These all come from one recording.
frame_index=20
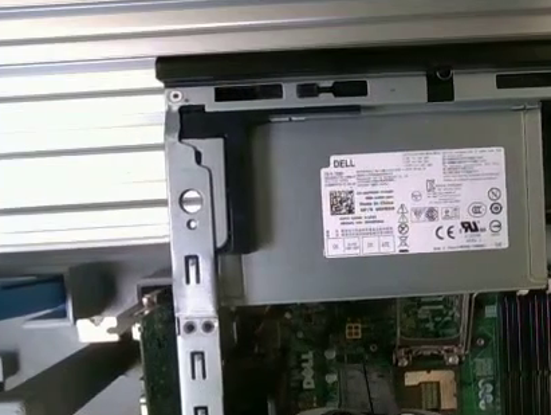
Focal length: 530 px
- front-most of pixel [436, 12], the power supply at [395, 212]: power supply at [395, 212]
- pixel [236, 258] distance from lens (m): 0.223
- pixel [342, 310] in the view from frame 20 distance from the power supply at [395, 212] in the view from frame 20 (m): 0.157
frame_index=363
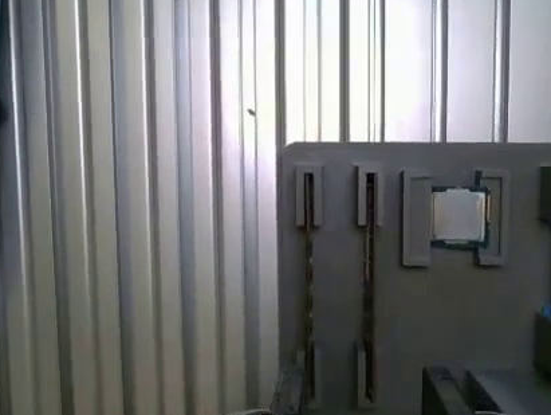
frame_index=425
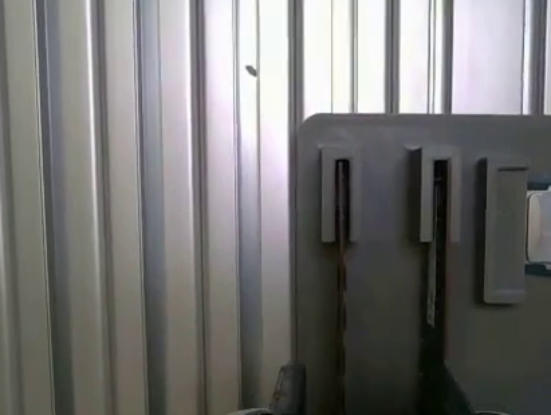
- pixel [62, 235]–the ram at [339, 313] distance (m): 0.119
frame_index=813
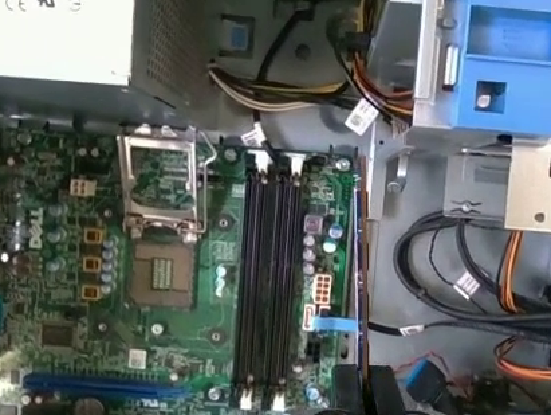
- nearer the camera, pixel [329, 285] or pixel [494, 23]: pixel [494, 23]
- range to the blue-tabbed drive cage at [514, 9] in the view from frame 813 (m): 0.179
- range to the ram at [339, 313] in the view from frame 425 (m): 0.211
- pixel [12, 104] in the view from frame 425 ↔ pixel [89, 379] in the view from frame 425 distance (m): 0.118
